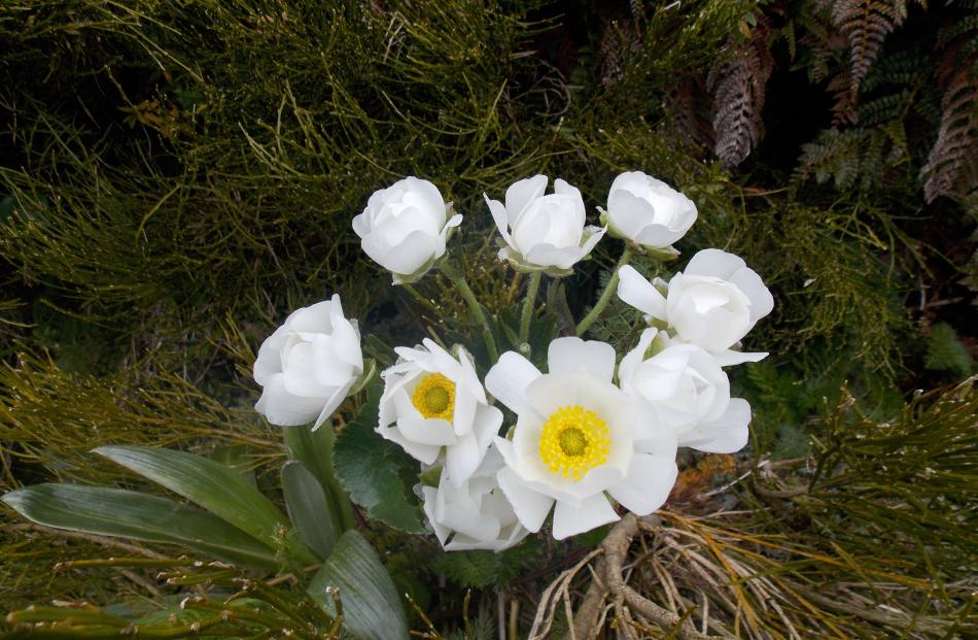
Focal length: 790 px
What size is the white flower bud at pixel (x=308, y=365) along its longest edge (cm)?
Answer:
approx. 4.2 cm
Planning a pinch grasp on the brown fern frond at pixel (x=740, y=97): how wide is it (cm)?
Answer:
approx. 3.1 cm
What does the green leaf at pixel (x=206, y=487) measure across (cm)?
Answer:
approx. 1.8 cm
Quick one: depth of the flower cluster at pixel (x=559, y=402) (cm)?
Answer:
approx. 22.1 cm
